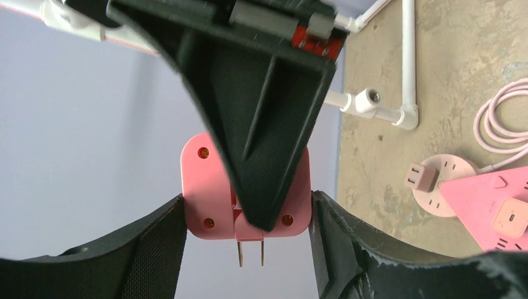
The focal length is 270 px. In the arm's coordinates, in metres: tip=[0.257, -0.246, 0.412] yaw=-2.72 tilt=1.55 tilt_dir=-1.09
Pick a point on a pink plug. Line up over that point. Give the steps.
Pink plug: at (215, 218)
Where the gripper would land: (253, 195)
Gap right in the image: about -0.003 m
Gap up in the image: about -0.015 m
Image right, in the arm's axes = (cos(yaw), sin(yaw)) = (cos(-2.72), sin(-2.72)) = (-0.912, -0.409)
Image up, in the arm's axes = (-sin(yaw), cos(yaw)) = (0.409, -0.912)
Move = gap right * image right + gap up * image up = -0.003 * (-0.912, -0.409) + (-0.015) * (0.409, -0.912) = (-0.003, 0.015) m
Goal = tip + move = (0.257, -0.246) + (-0.003, 0.015) = (0.254, -0.231) m
Distance to move = sqrt((-0.003)^2 + 0.015^2) = 0.015 m
Lined up to begin with (within 0.02 m)? 0.015 < 0.02, so yes
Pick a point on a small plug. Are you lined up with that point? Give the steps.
Small plug: at (422, 174)
Where the gripper would land: (253, 195)
Gap right in the image: about -0.109 m, after correcting for the viewing angle (in raw pixels, the point is right of the landing spot)
Gap up in the image: about 0.153 m
Image right, in the arm's axes = (cos(yaw), sin(yaw)) = (cos(-2.72), sin(-2.72)) = (-0.912, -0.409)
Image up, in the arm's axes = (-sin(yaw), cos(yaw)) = (0.409, -0.912)
Move = gap right * image right + gap up * image up = -0.109 * (-0.912, -0.409) + 0.153 * (0.409, -0.912) = (0.162, -0.095) m
Goal = tip + move = (0.257, -0.246) + (0.162, -0.095) = (0.419, -0.341) m
Distance to move = sqrt(0.162^2 + (-0.095)^2) = 0.188 m
Lined up (within 0.02 m)? 0.188 >= 0.02, so no
